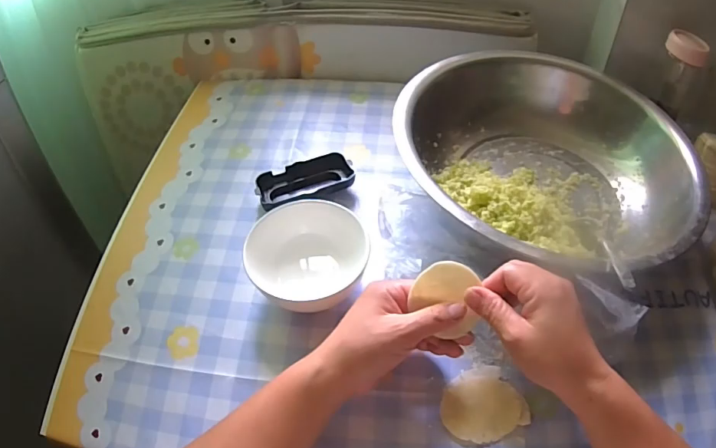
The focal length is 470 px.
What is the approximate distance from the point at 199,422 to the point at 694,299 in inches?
20.87

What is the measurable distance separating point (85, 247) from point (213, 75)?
35.9cm

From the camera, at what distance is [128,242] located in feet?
1.64

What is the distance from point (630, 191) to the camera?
515 millimetres

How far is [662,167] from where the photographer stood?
473 millimetres

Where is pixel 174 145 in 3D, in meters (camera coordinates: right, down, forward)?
(-0.255, -0.109, 0.611)

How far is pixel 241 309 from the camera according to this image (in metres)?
0.44

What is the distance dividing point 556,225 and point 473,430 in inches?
9.03

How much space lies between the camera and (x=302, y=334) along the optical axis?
426mm

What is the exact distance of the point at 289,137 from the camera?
610mm

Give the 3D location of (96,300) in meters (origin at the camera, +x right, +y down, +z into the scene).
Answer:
(-0.284, 0.078, 0.446)

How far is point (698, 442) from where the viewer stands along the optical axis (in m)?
0.33

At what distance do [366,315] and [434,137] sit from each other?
0.948 ft

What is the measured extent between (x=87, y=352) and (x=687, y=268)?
669 mm

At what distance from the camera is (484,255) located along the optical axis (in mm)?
461

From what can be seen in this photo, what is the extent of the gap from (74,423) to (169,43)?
0.56 metres

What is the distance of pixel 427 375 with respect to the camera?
39.5 cm

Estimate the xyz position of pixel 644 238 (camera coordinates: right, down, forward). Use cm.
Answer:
(31.8, 1.3, 45.7)
